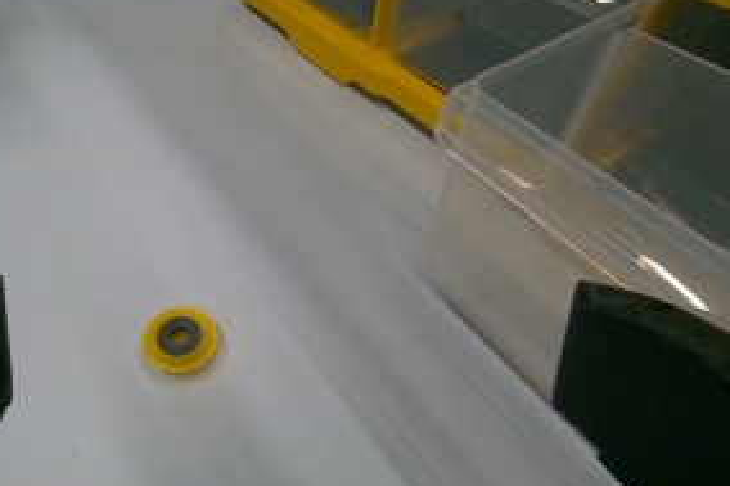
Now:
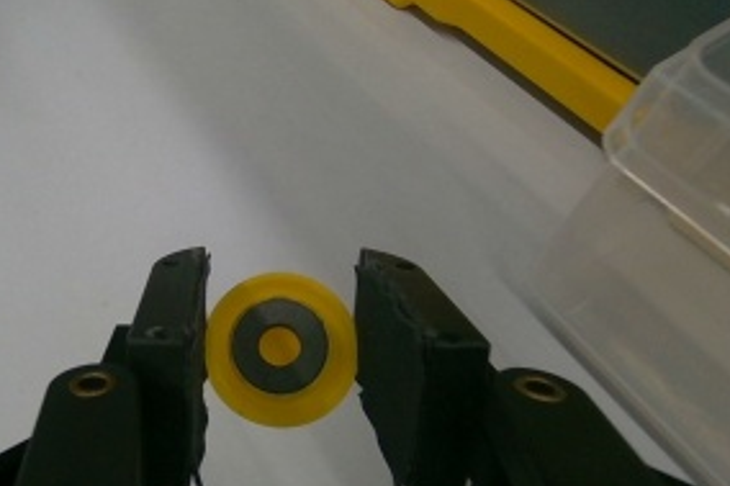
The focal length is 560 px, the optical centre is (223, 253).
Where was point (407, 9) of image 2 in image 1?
[350, 85]
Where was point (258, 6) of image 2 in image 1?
[237, 79]
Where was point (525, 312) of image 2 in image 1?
[430, 293]
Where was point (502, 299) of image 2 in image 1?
[413, 284]
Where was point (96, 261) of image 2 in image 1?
[105, 253]
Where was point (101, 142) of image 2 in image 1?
[112, 171]
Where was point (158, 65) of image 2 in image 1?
[158, 118]
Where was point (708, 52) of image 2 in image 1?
[487, 83]
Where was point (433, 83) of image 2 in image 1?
[368, 137]
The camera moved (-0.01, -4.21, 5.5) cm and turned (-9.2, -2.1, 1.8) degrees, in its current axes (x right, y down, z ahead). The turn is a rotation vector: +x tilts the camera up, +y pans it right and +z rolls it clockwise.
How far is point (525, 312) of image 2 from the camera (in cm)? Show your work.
Match in image 1: (430, 293)
Lens distortion: small
Without the rotation = (430, 293) rotated by (9.2, 2.1, -1.8) degrees = (454, 196)
Disparity in y = 196 - 312 = -116 px
Pixels from centre = 196 - 253 = -57 px
Depth = (focal length × move down - pixels from centre × move ahead) / disparity = (560 × (-4.21) - (-57) × 5.5) / (-116) = (-2357.6 - (-313.5)) / (-116) = -2044.1 / (-116) = 17.6 cm
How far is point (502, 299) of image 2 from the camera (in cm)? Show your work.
Match in image 1: (413, 284)
Lens distortion: small
Without the rotation = (413, 284) rotated by (9.2, 2.1, -1.8) degrees = (437, 187)
Disparity in y = 187 - 299 = -112 px
Pixels from centre = 187 - 253 = -66 px
Depth = (focal length × move down - pixels from centre × move ahead) / disparity = (560 × (-4.21) - (-66) × 5.5) / (-112) = (-2357.6 - (-363)) / (-112) = -1994.6 / (-112) = 17.8 cm
